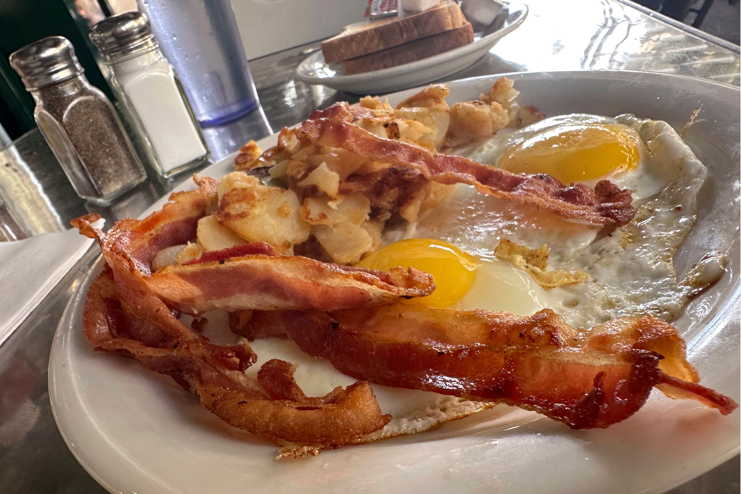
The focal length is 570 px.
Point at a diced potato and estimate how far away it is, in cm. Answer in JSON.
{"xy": [261, 212], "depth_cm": 22.8}
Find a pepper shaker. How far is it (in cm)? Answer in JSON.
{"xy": [78, 121], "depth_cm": 31.3}
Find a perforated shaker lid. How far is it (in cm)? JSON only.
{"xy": [46, 62], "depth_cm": 29.0}
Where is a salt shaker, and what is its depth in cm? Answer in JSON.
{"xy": [149, 95], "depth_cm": 32.8}
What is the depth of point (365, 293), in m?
0.190
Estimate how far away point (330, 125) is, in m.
0.236
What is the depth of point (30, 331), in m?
0.263
